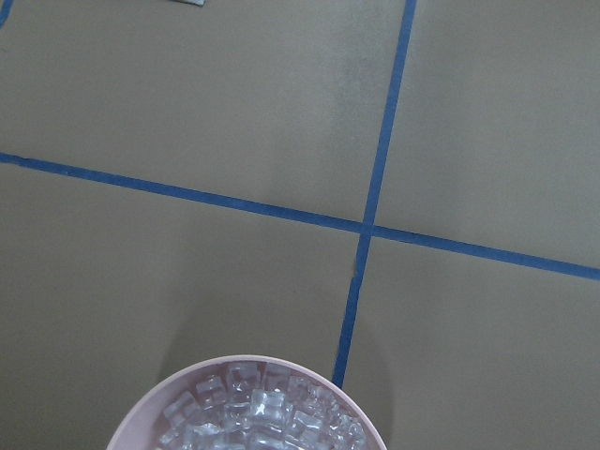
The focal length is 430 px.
Question: Tell me if point column 201, row 230 is nearer to the camera than 80 cm. (Y/N)
Answer: Y

Question: Checking: how far is point column 36, row 57 from my camera right now?
Answer: about 43.2 cm

Question: the depth at point column 82, row 325?
Answer: about 39.4 cm

Question: How far off is point column 363, row 97 from whoever took this picture?
Answer: about 41.1 cm

Question: How far does point column 86, row 251 sit from point column 82, row 325?
Answer: about 6.7 cm

Question: Depth estimate for point column 86, row 251, please.
Answer: about 40.3 cm

